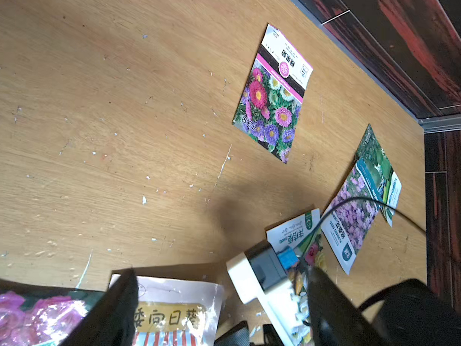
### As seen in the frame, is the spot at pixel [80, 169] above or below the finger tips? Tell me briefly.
In the frame, the spot at pixel [80, 169] is above the finger tips.

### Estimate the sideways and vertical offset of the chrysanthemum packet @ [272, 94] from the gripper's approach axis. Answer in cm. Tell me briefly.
Shift 8.4 cm to the right and 3.3 cm down.

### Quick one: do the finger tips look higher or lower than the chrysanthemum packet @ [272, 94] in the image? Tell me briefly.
In the image, the finger tips appear lower than the chrysanthemum packet @ [272, 94].

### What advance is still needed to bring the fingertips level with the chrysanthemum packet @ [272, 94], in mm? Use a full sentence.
To be level with the chrysanthemum packet @ [272, 94], the gripper must still advance 307 mm.

